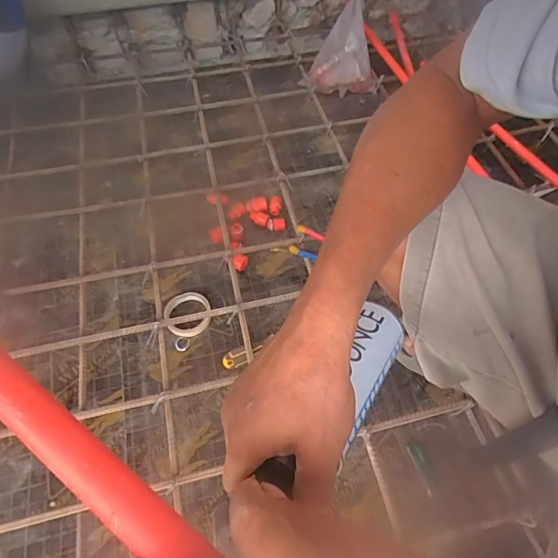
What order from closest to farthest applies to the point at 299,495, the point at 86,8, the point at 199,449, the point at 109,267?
1. the point at 299,495
2. the point at 199,449
3. the point at 109,267
4. the point at 86,8

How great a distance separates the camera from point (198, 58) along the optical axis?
4.110 feet

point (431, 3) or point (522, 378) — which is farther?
point (431, 3)

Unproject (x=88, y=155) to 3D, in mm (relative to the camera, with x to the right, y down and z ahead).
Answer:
(-505, -328, 1056)

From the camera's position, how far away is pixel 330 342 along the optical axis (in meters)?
0.26

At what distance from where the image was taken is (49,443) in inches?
8.55

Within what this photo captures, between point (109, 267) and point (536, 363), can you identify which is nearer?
point (536, 363)

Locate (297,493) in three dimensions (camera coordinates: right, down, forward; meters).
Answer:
(0.011, 0.133, 0.258)

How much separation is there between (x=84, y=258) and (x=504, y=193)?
2.481 feet

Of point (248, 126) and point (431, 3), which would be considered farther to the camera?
point (431, 3)

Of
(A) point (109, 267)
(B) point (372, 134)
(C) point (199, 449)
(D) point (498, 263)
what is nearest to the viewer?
(B) point (372, 134)

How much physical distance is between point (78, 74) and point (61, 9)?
15.5 cm

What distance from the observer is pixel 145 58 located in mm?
1177

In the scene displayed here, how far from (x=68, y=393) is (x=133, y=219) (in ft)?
1.24

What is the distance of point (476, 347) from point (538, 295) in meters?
0.08

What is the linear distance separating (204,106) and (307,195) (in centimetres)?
36.8

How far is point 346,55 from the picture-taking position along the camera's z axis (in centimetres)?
115.3

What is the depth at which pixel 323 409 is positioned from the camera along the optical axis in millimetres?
254

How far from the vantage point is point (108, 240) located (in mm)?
895

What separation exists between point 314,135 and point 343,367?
96.4 cm

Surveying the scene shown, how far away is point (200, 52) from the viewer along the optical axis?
4.078ft

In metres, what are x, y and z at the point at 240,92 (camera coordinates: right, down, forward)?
(-0.120, -0.571, 1.222)

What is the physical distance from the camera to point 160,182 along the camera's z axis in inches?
39.02
